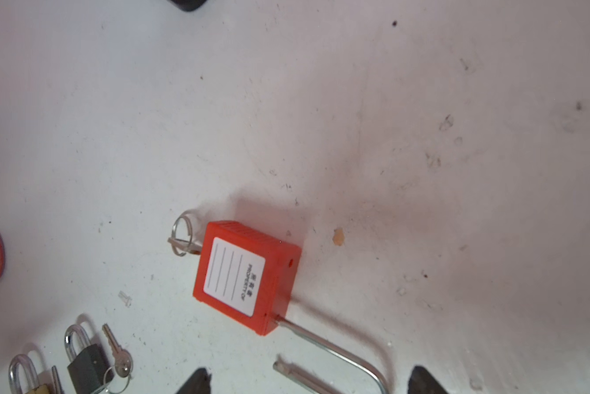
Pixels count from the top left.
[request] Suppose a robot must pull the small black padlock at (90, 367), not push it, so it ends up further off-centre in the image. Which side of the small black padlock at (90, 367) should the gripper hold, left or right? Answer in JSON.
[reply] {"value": "left"}
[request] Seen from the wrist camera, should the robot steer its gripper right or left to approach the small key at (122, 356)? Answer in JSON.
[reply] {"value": "left"}
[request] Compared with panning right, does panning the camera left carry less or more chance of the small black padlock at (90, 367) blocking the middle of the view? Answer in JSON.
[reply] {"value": "more"}
